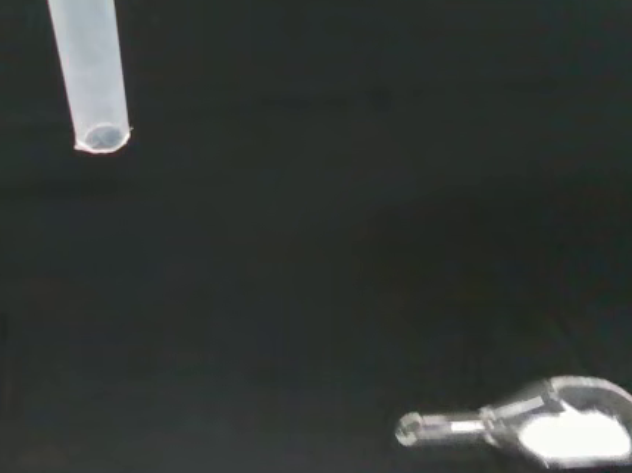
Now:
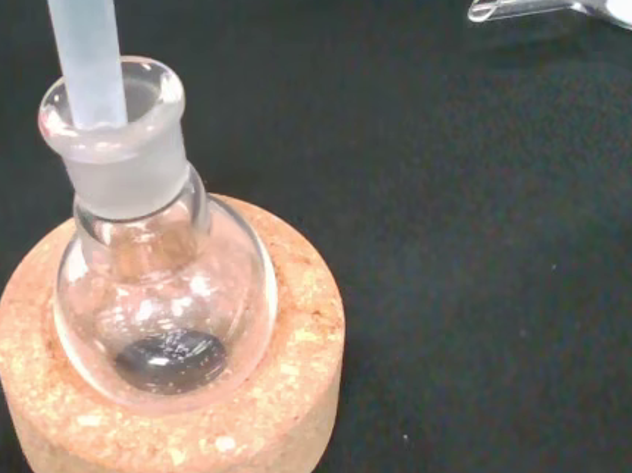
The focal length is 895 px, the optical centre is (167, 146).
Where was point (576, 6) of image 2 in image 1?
[490, 441]
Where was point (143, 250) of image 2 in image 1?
out of view
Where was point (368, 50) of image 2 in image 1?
[312, 449]
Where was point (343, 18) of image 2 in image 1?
[298, 407]
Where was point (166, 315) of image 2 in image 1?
out of view
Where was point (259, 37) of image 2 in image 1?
[224, 418]
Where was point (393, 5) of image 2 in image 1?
[343, 398]
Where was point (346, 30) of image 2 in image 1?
[298, 422]
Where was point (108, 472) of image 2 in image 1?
out of view
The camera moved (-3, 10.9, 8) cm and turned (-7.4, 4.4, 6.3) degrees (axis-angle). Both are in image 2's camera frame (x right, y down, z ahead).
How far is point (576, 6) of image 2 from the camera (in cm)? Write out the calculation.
Match in image 1: (490, 441)
Lens distortion: small
With the camera's turn undone = (490, 441) rotated by (7.4, -4.4, -6.3) degrees = (428, 281)
Disparity in y = 281 − 6 = 275 px
Pixels from centre = 281 − 146 = 135 px
Depth = (focal length × move down − pixels from centre × move ahead) ÷ disparity = (895 × 10.9 − 135 × 8) ÷ 275 = (9755.5 − 1080) ÷ 275 = 8675.5 ÷ 275 = 31.5 cm
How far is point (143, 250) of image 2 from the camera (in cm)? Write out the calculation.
Match in image 1: out of view, so can't triangulate
Depth ≈ 17.9 cm
